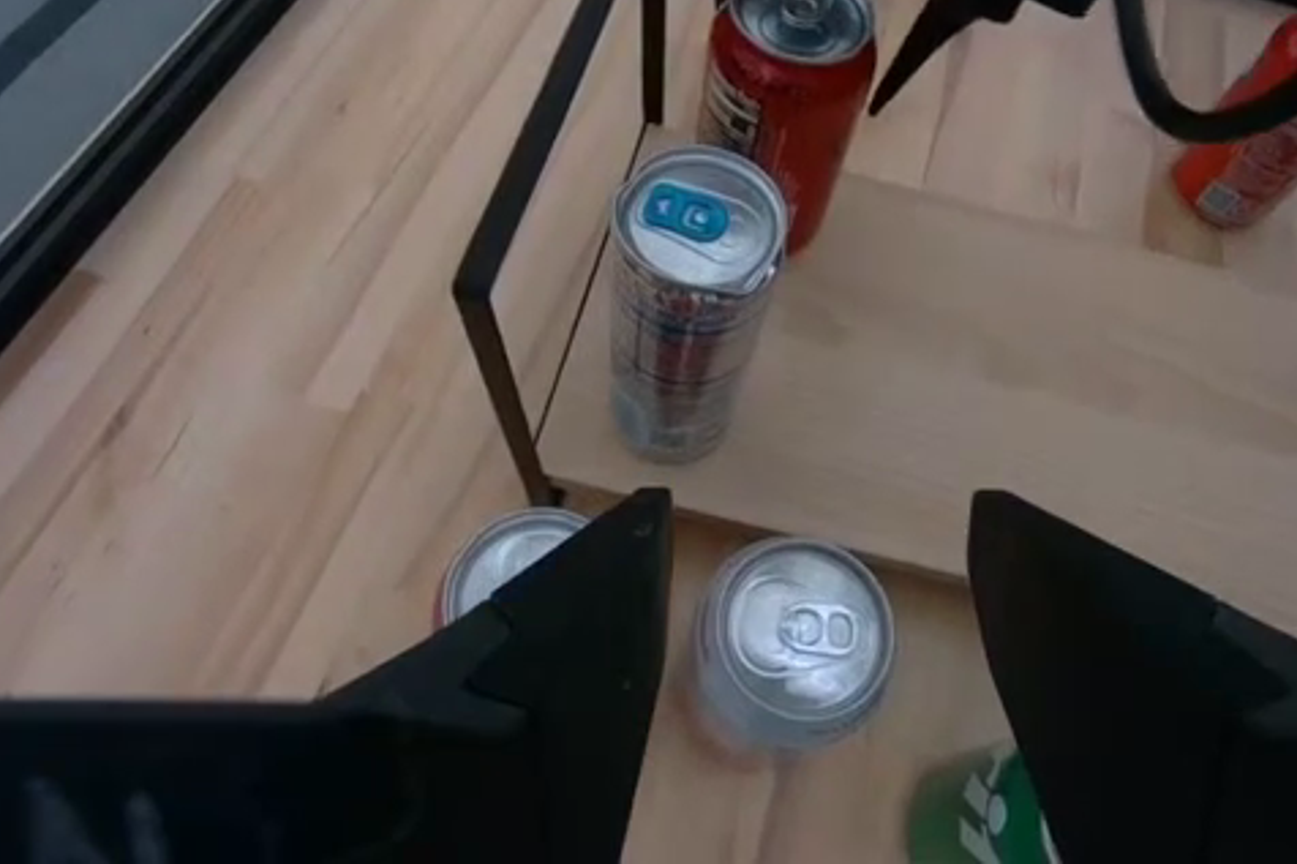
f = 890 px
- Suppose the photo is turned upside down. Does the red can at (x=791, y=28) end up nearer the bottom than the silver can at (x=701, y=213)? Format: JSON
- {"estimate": "yes"}
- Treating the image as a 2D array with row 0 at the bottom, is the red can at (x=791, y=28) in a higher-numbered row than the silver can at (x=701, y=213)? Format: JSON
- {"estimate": "yes"}
